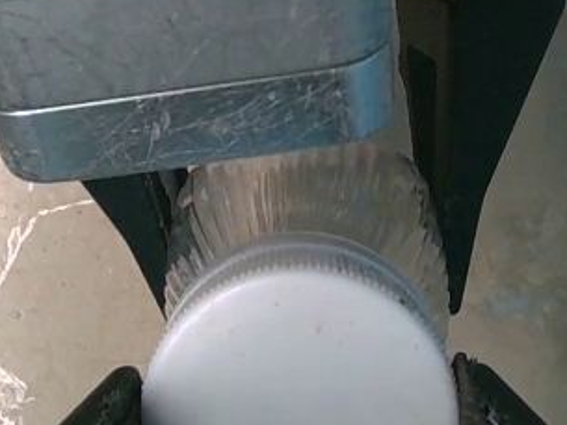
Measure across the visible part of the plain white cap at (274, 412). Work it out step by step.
Physical size ≈ 3.6 cm
Edge pixels: (145, 412), (456, 412)
Size in pixels = 456 − 145 = 311 px
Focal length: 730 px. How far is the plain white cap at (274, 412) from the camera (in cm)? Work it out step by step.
Distance = focal length × physical size / size in pixels = 730 × 3.6 / 311 = 8.5 cm
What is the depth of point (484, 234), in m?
0.307
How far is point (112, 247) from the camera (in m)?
0.300
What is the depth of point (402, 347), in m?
0.085
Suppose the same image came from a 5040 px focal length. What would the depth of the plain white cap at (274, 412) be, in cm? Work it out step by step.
Distance = focal length × physical size / size in pixels = 5040 × 3.6 / 311 = 58.3 cm
